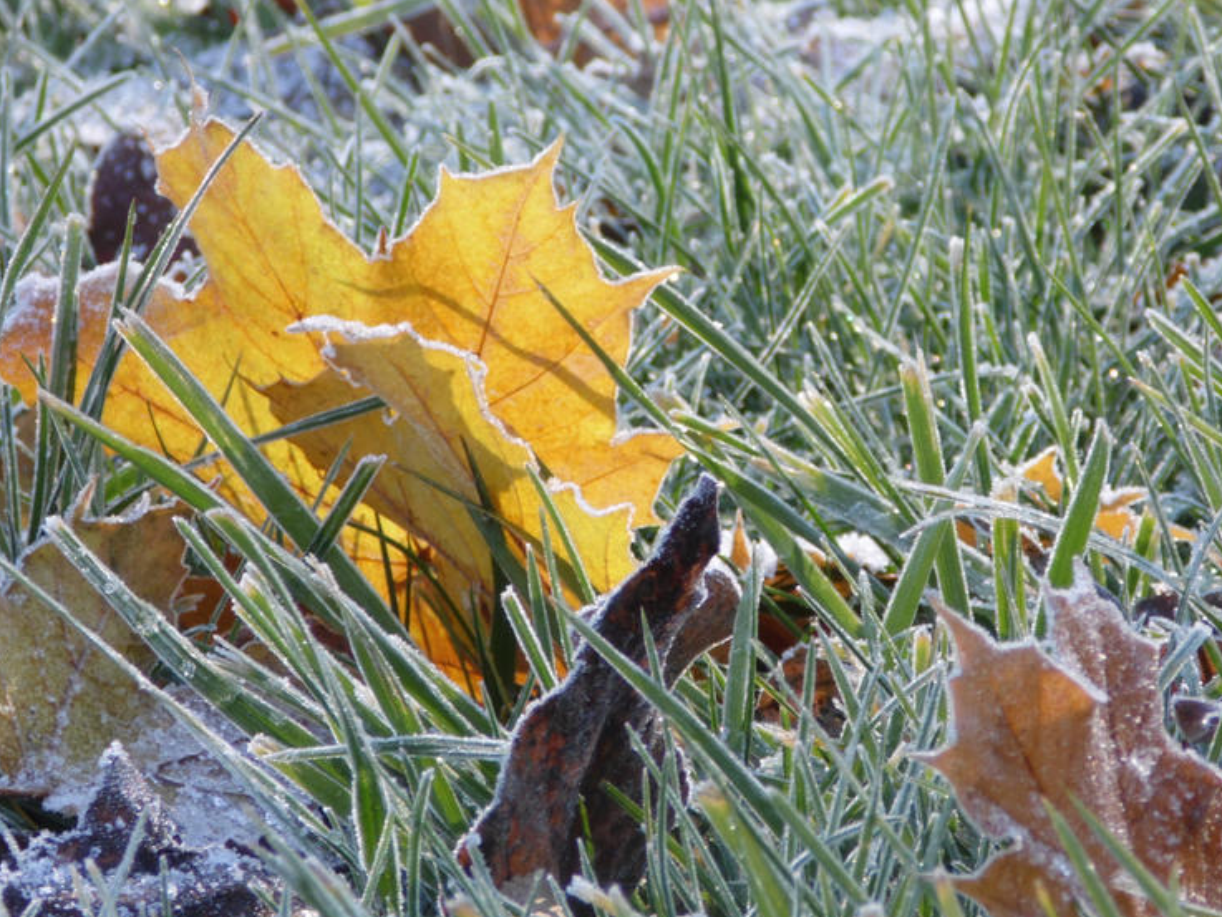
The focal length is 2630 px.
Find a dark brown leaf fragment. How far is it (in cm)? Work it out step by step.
Pixel: (607, 718)
Opposite edges: (511, 896), (715, 485)
Apparent size = √((715 - 511)² + (896 - 485)²) = 459 px
Real size ≈ 7.3 cm
Distance from the camera = focal length × real size / apparent size = 2630 × 7.3 / 459 = 41.8 cm
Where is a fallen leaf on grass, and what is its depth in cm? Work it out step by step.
Pixel: (426, 319)
Opposite edges: (33, 279), (665, 468)
Apparent size = √((665 - 33)² + (468 - 279)²) = 660 px
Real size ≈ 11.8 cm
Distance from the camera = focal length × real size / apparent size = 2630 × 11.8 / 660 = 47.0 cm
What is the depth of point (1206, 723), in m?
0.42
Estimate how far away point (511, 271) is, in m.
0.47
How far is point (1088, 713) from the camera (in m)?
0.39
